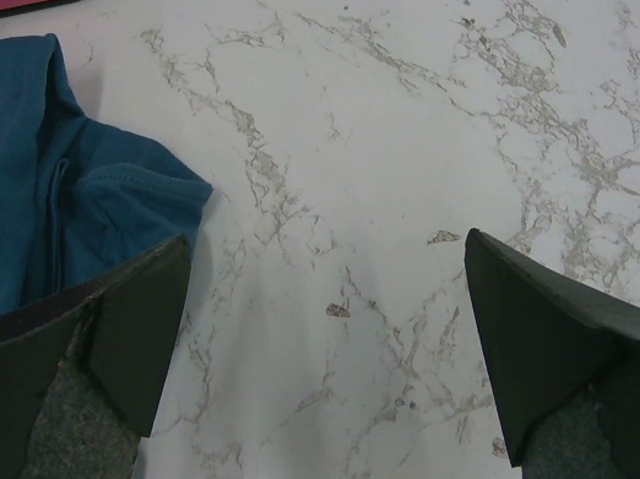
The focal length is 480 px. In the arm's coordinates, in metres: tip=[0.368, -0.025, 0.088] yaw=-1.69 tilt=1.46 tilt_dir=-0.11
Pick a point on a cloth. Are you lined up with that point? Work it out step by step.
Cloth: at (50, 196)
Spot straight below the gripper: (334, 321)
Error right in the image ≈ -0.128 m
Error up in the image ≈ 0.049 m
Image right, in the arm's axes = (cos(yaw), sin(yaw)) = (cos(-1.69), sin(-1.69)) = (-0.119, -0.993)
Image up, in the arm's axes = (-sin(yaw), cos(yaw)) = (0.993, -0.119)
Move = error right × image right + error up × image up = -0.128 × (-0.119, -0.993) + 0.049 × (0.993, -0.119) = (0.064, 0.121) m
New position = tip + move = (0.368, -0.025) + (0.064, 0.121) = (0.432, 0.096) m
Length of the move = √(0.064² + 0.121²) = 0.137 m
Lined up (within 0.02 m)? 0.137 ≥ 0.02, so no
